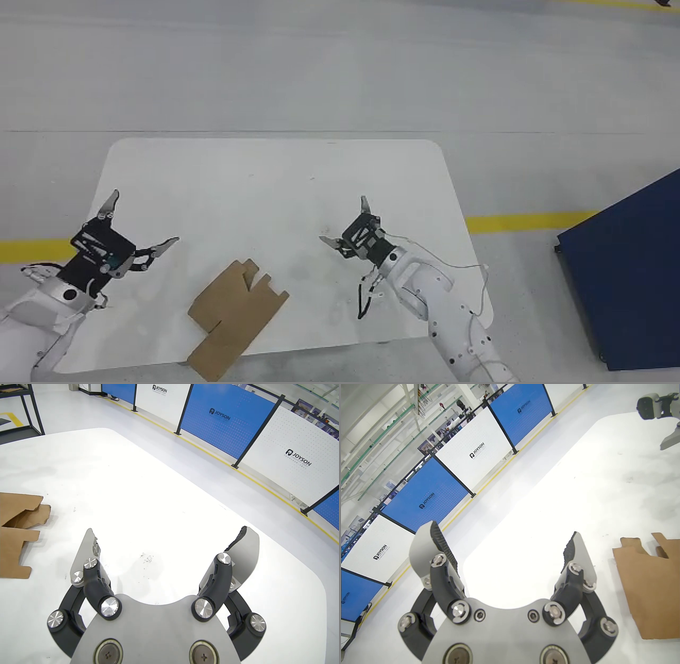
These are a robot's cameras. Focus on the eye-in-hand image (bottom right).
Could you estimate how far the spot at pixel (547, 404) is from the camera? Tell me briefly.
Answer:
2.82m.
Could you estimate how far the spot at pixel (446, 427) is from the camera? Tell me briefly.
Answer:
3.94m.
Could you estimate how far the spot at pixel (386, 497) is from the camera? Tell me briefly.
Answer:
2.25m.
Could you estimate how far the spot at pixel (510, 584) is from the camera? Tell me briefly.
Answer:
0.36m.
